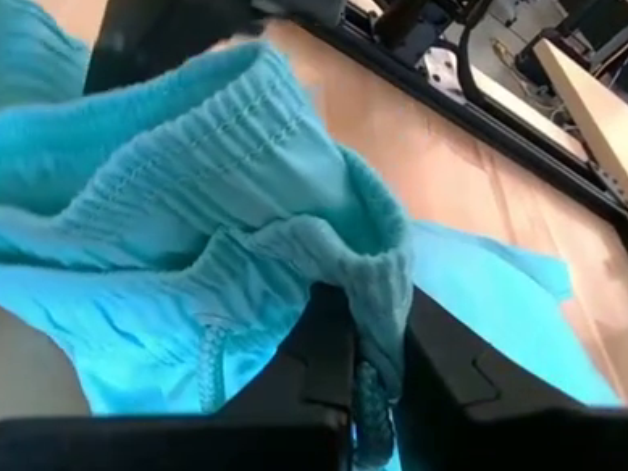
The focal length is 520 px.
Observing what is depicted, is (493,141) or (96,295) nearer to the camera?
(96,295)

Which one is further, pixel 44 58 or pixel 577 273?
pixel 577 273

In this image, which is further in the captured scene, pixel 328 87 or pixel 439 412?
pixel 328 87

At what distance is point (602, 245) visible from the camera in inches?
22.83

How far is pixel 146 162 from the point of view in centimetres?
10.4

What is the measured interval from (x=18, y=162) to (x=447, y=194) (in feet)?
1.20

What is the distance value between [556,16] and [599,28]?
0.34m

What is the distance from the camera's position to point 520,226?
0.48m

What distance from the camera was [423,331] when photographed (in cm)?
8.1

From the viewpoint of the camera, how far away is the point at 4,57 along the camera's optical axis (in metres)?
0.16

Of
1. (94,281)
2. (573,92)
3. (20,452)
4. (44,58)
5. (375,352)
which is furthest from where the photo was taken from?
(573,92)

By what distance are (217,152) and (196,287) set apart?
0.03 metres

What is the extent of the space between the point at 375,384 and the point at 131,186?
62mm

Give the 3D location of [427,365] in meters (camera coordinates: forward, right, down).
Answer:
(0.071, 0.015, 0.018)

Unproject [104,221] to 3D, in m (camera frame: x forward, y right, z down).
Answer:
(0.114, -0.045, -0.003)

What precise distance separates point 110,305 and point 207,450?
9.9 centimetres

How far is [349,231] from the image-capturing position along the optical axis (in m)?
0.11

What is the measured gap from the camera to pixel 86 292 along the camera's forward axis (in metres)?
0.12

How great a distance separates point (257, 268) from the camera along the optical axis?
0.11 meters

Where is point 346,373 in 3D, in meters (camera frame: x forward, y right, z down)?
(0.068, 0.004, 0.018)

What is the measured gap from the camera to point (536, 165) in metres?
0.58

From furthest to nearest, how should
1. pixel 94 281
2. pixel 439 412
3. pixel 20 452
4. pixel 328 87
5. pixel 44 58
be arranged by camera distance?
pixel 328 87 > pixel 44 58 > pixel 94 281 > pixel 439 412 > pixel 20 452

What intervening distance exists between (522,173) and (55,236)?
538mm
